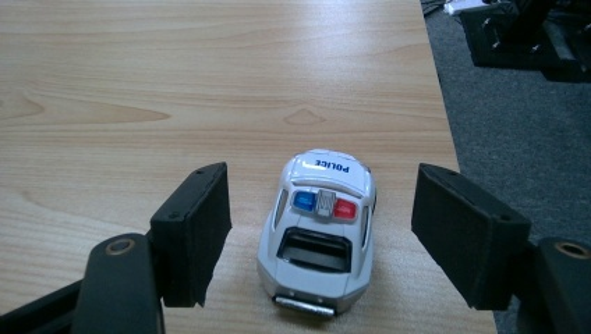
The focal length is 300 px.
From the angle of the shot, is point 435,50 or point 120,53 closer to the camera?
point 120,53

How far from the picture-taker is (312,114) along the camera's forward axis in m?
0.166

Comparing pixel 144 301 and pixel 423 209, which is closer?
pixel 144 301

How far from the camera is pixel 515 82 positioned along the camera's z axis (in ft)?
3.447

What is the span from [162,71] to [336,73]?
0.106 meters

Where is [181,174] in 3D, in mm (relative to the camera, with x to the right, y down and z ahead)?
(-55, 4, 147)

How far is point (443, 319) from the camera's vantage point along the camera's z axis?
115 millimetres

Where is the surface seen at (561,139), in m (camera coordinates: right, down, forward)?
(0.825, -0.083, 0.932)

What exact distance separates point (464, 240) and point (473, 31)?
1.369 m

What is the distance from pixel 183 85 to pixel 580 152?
46.50 inches

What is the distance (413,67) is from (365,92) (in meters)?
0.038

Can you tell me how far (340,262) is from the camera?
0.099 m

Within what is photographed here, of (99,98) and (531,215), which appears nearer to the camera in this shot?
(99,98)

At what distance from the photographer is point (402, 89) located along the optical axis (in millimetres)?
175

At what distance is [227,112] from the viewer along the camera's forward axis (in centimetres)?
16.7

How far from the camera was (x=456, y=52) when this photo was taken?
113.0 cm

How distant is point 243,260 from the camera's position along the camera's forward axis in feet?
0.415
